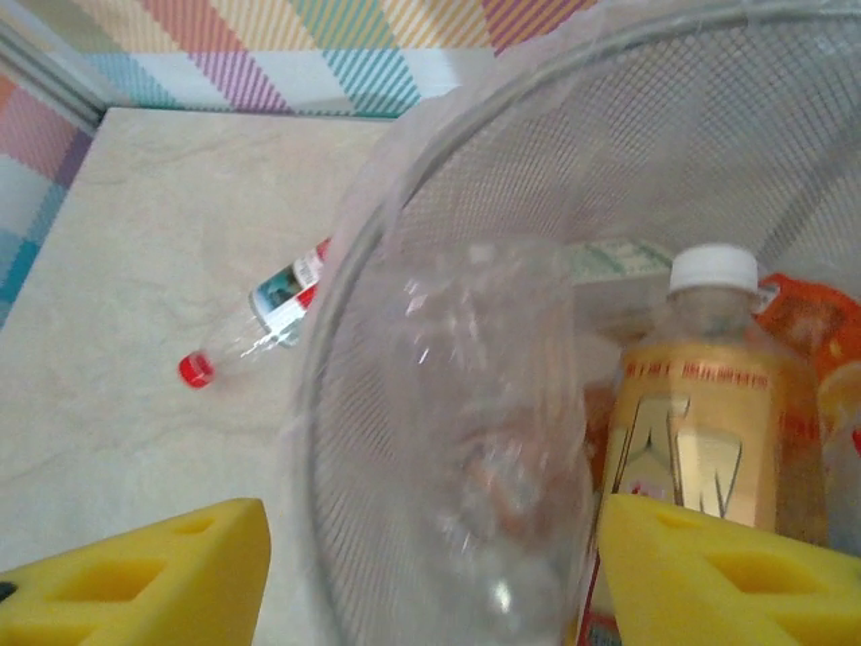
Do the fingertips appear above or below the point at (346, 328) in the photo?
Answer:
In the photo, the fingertips are below the point at (346, 328).
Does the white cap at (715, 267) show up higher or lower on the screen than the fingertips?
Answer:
In the camera image, the white cap at (715, 267) appears higher than the fingertips.
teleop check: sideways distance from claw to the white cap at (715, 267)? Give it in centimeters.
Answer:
Looks like 10.4 centimeters to the right.
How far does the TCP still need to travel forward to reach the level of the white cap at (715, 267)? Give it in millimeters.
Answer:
113 millimeters more.
